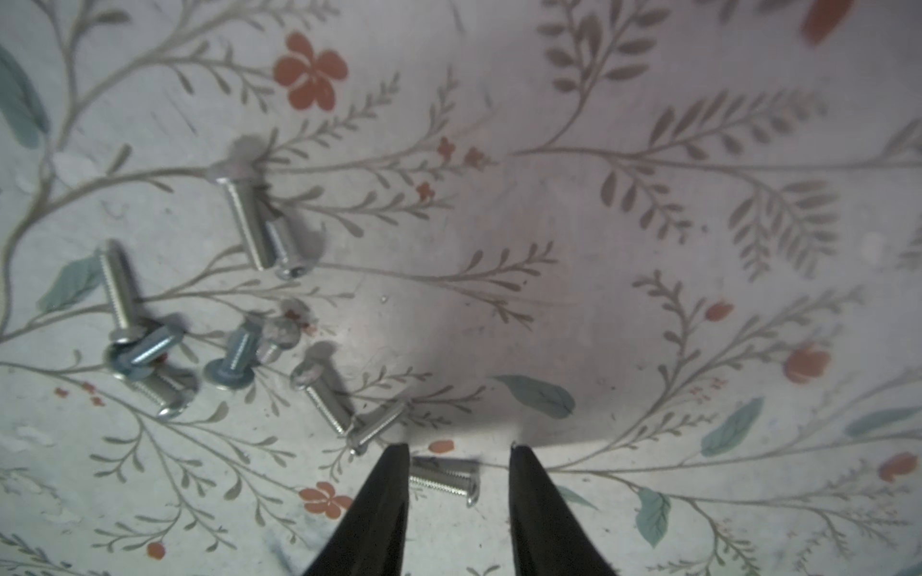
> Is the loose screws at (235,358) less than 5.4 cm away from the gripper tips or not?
no
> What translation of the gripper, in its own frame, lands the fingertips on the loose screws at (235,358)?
left 60 mm, up 32 mm, forward 6 mm
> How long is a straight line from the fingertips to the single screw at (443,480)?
18 mm
